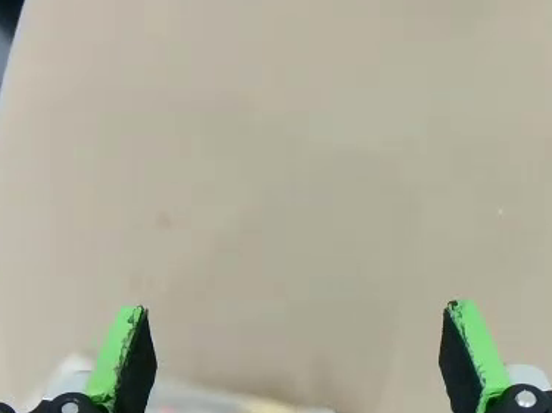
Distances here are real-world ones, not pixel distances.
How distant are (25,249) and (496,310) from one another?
0.428 meters

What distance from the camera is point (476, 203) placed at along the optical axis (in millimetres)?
447

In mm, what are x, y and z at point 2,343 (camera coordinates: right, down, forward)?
(-259, 130, 449)

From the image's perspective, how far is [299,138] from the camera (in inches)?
18.02

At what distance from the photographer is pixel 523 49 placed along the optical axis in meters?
0.461

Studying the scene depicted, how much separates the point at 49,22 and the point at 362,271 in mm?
383

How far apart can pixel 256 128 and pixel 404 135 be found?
129mm

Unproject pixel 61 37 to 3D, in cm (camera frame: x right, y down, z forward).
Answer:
(-21.2, -16.3, 47.6)

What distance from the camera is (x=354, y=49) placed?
0.464 metres

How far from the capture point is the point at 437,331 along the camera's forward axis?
43.6cm

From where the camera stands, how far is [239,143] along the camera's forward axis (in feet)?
1.506

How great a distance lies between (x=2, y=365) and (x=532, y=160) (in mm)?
531

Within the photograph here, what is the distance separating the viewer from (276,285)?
0.445 m

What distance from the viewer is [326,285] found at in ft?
1.456

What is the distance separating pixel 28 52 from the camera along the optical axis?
47.6 cm

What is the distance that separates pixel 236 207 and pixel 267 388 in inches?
6.17

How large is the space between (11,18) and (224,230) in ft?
3.268

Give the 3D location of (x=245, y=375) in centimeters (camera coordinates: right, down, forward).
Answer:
(-2.7, 14.4, 43.8)
